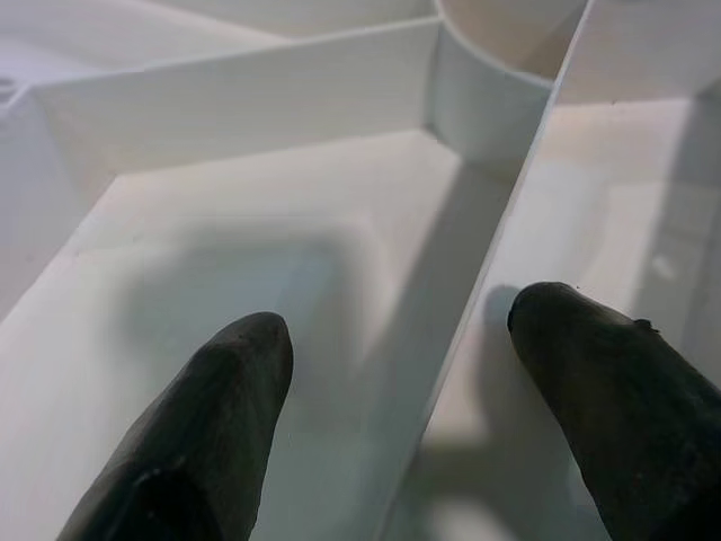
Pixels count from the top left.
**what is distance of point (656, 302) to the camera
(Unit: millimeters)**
About 110 mm from the camera.

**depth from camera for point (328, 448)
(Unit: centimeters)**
9.9 cm, roughly.

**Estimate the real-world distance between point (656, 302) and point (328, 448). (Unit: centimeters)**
Best guess: 8.5 cm.

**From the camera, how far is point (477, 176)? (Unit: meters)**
Estimated at 0.135 m.

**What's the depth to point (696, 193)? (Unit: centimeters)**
I'd estimate 12.3 cm.

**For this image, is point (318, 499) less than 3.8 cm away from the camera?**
no

